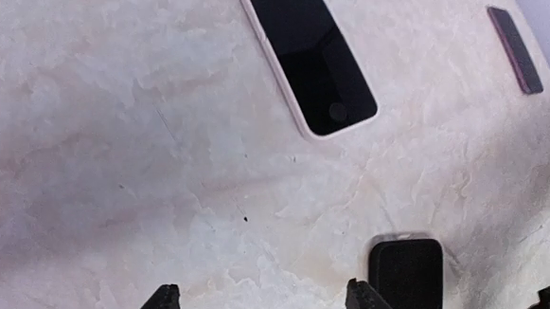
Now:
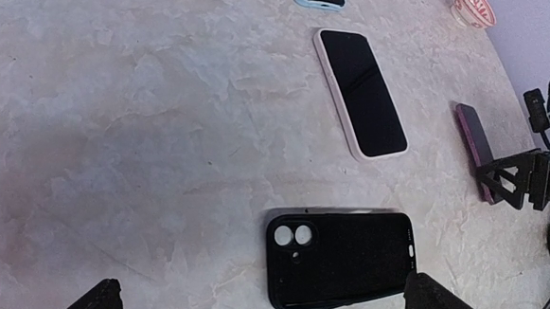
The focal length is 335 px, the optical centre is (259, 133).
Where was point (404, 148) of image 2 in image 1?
[374, 111]
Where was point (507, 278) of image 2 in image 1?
[525, 237]
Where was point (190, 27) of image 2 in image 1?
[86, 27]
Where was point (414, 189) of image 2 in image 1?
[393, 159]
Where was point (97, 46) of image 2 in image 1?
out of view
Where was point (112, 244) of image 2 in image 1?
[42, 291]
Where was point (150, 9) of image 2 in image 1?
[41, 20]
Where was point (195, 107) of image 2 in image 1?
[98, 124]
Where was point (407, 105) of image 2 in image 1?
[378, 52]
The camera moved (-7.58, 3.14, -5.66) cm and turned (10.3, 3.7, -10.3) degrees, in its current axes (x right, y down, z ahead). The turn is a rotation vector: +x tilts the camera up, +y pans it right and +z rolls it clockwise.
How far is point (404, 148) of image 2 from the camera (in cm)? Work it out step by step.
In image 1: (374, 111)
Lens distortion: too large to triangulate
Depth ~ 32.5 cm
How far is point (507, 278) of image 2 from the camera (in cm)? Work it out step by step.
In image 1: (525, 237)
Lens distortion: too large to triangulate
Depth ~ 34.7 cm
